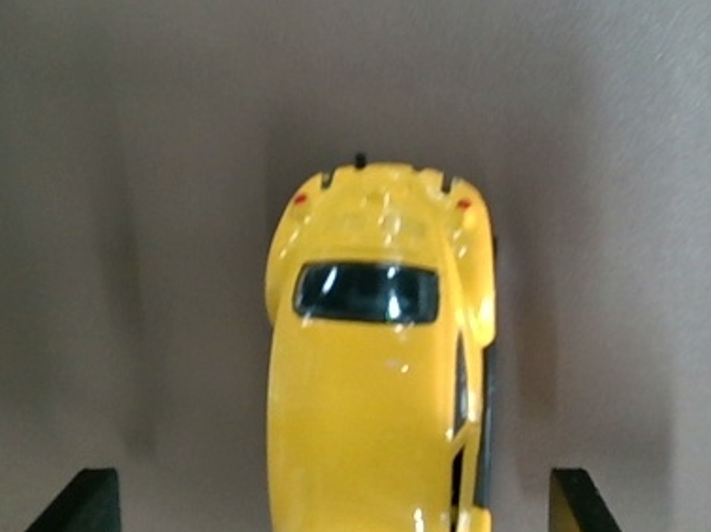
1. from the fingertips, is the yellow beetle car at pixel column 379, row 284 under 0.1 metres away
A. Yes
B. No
A
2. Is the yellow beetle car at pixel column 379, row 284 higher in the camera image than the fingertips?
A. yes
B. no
A
